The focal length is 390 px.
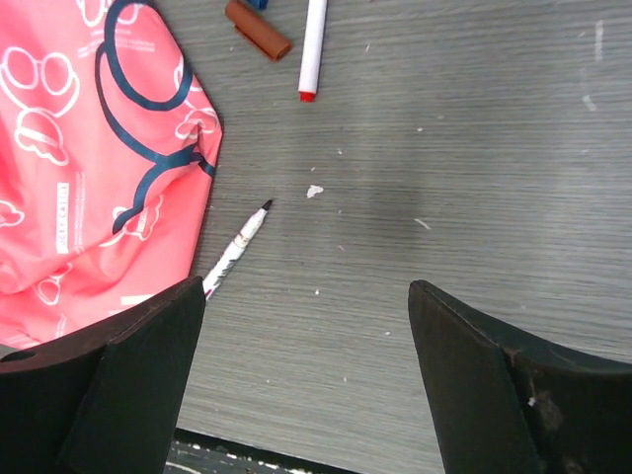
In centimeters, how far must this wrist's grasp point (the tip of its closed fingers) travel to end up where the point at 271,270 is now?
10.3

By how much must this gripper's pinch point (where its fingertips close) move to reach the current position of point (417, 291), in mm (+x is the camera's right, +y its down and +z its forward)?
(40, 0, -11)

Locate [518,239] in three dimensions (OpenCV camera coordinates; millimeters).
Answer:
(110, -1, 203)

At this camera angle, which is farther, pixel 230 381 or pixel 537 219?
pixel 230 381

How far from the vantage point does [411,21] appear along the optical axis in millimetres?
195

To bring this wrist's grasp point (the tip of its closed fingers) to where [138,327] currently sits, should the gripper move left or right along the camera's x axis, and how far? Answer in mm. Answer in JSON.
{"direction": "left", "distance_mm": 40}

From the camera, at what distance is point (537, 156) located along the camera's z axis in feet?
0.63

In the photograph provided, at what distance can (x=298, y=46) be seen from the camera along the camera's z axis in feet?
0.70

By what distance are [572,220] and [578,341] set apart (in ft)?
0.21

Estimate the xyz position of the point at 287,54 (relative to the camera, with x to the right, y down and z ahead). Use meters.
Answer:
(-0.013, -0.105, 0.216)

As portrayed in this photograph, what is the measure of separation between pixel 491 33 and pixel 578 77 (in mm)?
45

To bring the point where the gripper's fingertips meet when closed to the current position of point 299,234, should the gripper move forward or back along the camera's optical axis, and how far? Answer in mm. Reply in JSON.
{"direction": "forward", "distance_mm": 89}

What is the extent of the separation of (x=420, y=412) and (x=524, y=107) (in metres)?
0.18

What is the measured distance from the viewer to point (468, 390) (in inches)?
3.67

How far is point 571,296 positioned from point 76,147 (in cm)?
28.9

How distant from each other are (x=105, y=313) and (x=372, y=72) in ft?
0.71

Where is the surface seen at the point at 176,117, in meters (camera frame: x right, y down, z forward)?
(-0.077, -0.072, 0.222)

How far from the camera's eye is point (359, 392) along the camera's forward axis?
0.25 metres

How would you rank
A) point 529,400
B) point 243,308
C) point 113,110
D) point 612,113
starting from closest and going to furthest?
1. point 529,400
2. point 612,113
3. point 113,110
4. point 243,308

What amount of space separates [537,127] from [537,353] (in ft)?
0.50

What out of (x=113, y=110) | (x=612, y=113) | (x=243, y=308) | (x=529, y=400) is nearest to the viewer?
(x=529, y=400)

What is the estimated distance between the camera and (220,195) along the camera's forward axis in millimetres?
248

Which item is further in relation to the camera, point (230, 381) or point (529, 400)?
point (230, 381)

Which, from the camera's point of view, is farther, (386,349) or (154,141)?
(386,349)

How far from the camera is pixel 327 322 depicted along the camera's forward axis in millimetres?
246

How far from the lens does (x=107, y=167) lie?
8.76 inches

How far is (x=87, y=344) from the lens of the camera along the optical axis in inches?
3.28
